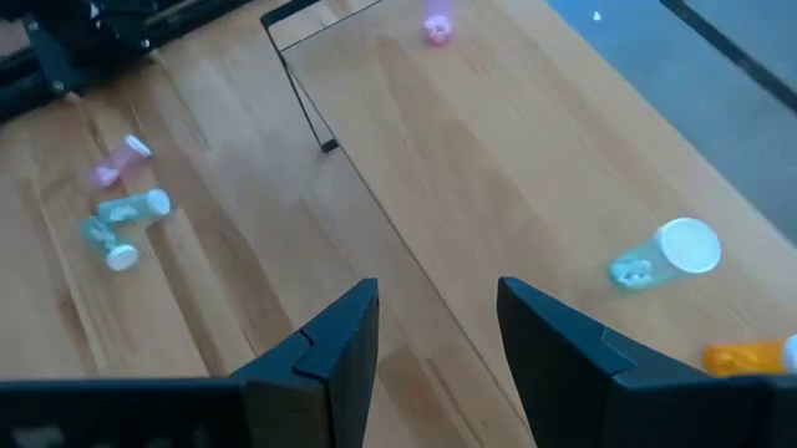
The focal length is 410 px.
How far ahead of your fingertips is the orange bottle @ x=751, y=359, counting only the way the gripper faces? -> 7.6 cm
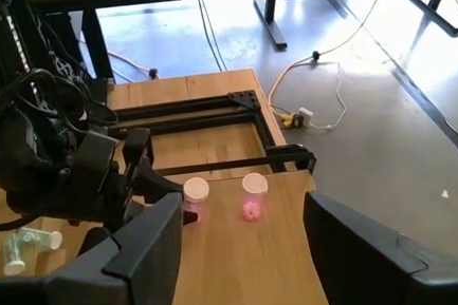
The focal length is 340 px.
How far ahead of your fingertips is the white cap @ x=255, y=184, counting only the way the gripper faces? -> 22.8 cm
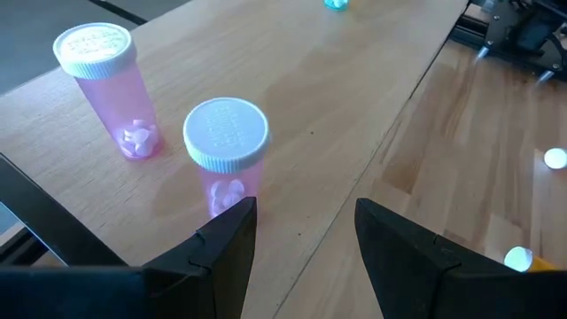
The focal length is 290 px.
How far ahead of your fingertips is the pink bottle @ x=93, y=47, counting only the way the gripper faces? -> 1.5 cm
